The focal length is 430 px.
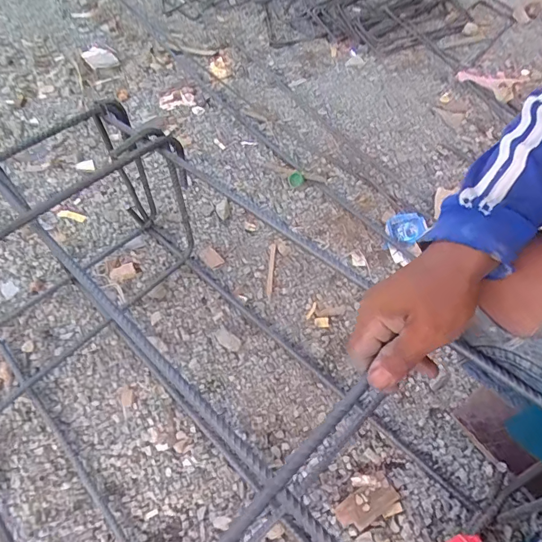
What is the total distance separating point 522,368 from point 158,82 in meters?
1.070

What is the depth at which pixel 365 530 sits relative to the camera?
1.688 ft

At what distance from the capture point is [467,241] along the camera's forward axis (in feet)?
1.040

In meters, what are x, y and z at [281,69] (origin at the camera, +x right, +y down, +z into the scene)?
(0.028, -0.537, 1.135)

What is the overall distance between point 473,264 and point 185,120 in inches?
33.48

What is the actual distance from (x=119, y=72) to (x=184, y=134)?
0.312 metres

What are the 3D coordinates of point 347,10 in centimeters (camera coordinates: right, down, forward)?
(22.8, -77.3, 126.4)

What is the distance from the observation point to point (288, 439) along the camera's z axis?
0.589m

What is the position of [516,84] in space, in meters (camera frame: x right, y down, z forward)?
(0.585, -0.444, 1.013)

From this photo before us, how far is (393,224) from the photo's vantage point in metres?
0.787

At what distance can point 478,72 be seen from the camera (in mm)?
1072

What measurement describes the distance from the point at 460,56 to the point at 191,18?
0.816 meters

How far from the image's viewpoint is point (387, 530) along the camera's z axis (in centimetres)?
52.0

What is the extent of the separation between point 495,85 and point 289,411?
93.0cm

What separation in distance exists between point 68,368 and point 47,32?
3.275 feet

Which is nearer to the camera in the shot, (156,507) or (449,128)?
(156,507)

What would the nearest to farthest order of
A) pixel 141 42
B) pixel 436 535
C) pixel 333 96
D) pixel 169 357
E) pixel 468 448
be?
1. pixel 436 535
2. pixel 468 448
3. pixel 169 357
4. pixel 333 96
5. pixel 141 42

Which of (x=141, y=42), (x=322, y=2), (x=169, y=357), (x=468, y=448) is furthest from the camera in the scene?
(x=322, y=2)

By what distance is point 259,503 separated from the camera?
28.0 centimetres

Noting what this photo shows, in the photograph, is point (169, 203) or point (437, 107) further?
point (437, 107)

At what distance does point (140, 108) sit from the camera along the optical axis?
1028 millimetres

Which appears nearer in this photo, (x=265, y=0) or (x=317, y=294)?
(x=317, y=294)

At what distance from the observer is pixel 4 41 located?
111.2 centimetres
